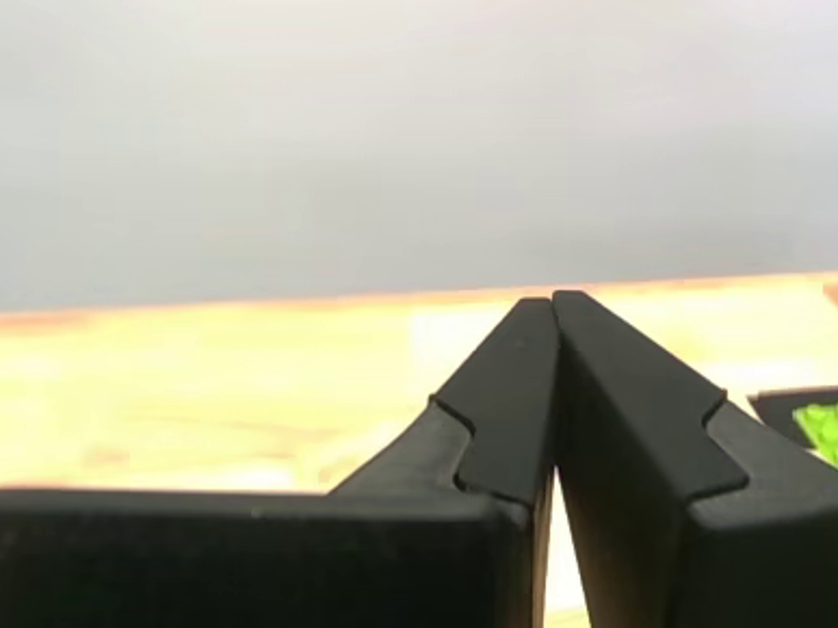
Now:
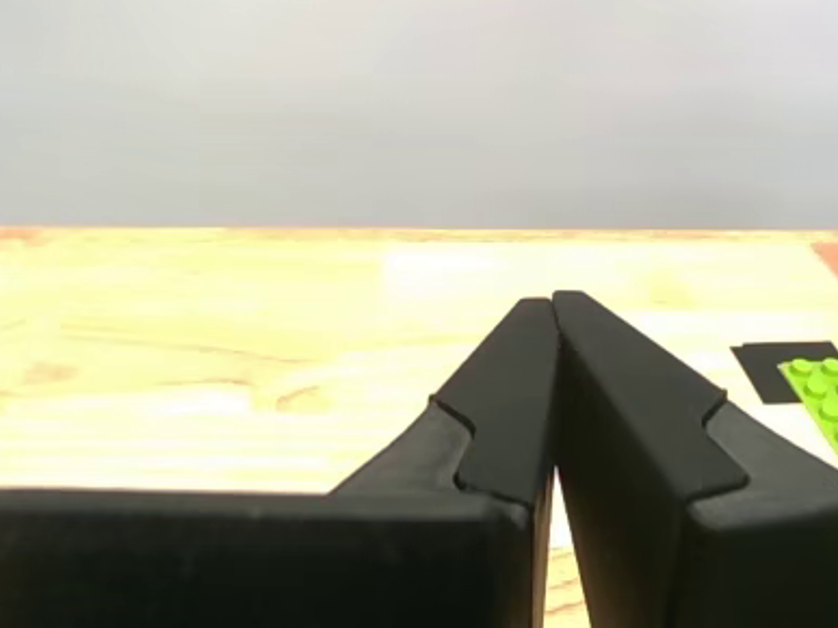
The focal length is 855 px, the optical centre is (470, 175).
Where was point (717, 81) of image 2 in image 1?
[728, 116]
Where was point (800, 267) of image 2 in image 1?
[813, 310]
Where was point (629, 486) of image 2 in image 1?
on the gripper
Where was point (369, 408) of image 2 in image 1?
hidden
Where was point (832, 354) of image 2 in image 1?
out of view
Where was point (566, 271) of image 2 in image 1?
hidden
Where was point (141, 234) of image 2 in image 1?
[181, 312]
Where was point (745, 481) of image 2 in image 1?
on the gripper
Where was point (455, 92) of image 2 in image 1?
[472, 142]
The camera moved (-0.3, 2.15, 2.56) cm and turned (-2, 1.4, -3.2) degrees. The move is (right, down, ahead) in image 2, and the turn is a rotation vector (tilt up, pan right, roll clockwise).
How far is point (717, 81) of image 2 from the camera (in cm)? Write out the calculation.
In image 1: (728, 116)
Lens distortion: small
With the camera's turn undone = (728, 116) rotated by (2, -1.4, 3.2) degrees = (710, 100)
Disparity in y = 100 - 81 = 19 px
Pixels from centre = 100 - 175 = -75 px
Depth = (focal length * move down - pixels from centre * move ahead) / disparity = (855 * 2.15 - (-75) * 2.56) / 19 = (1838.25 - (-192)) / 19 = 2030.25 / 19 = 106.9 cm
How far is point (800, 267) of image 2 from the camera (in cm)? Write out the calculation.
In image 1: (813, 310)
Lens distortion: small
With the camera's turn undone = (813, 310) rotated by (2, -1.4, 3.2) degrees = (780, 297)
Disparity in y = 297 - 267 = 30 px
Pixels from centre = 297 - 175 = 122 px
Depth = (focal length * move down - pixels from centre * move ahead) / disparity = (855 * 2.15 - 122 * 2.56) / 30 = (1838.25 - 312.32) / 30 = 1525.93 / 30 = 50.9 cm
